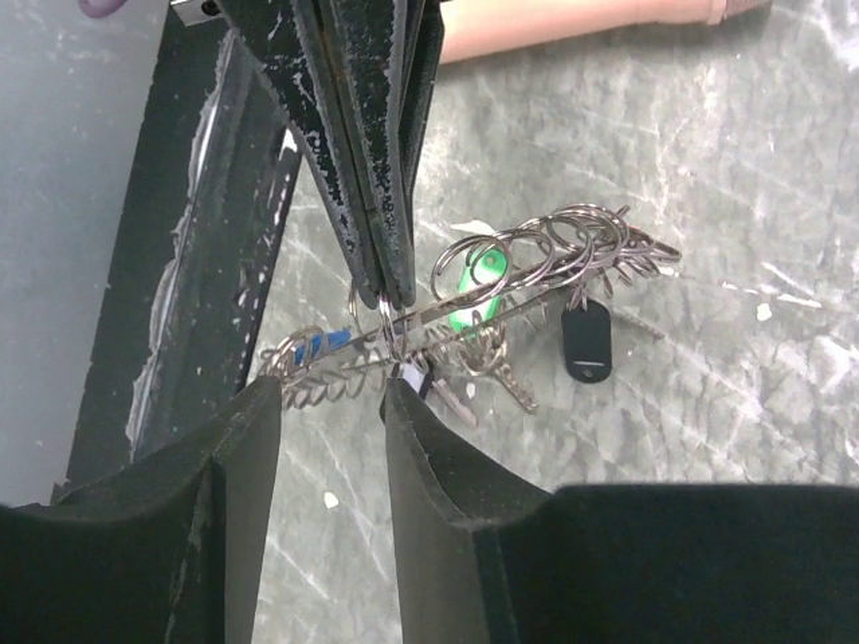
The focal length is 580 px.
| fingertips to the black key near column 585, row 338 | 184 mm. |
